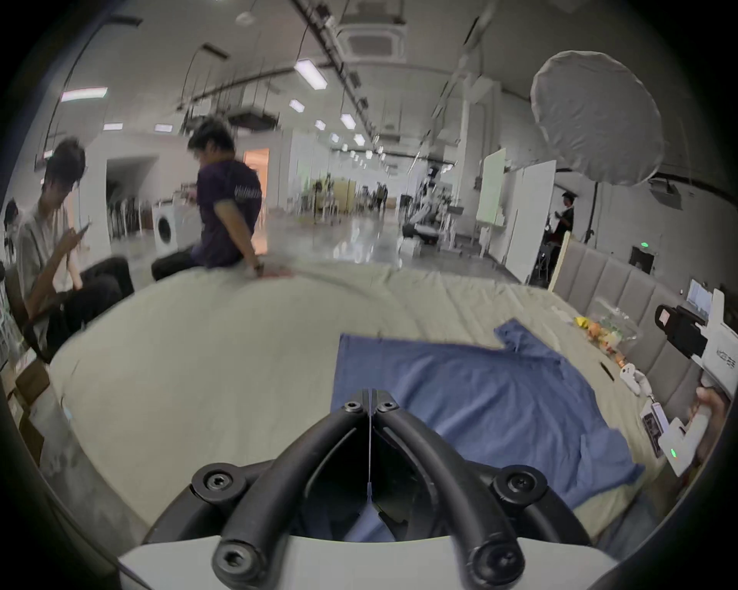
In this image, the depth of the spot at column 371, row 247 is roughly 12ft.
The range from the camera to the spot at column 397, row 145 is 20ft.
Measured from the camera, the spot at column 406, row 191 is 22ft away.
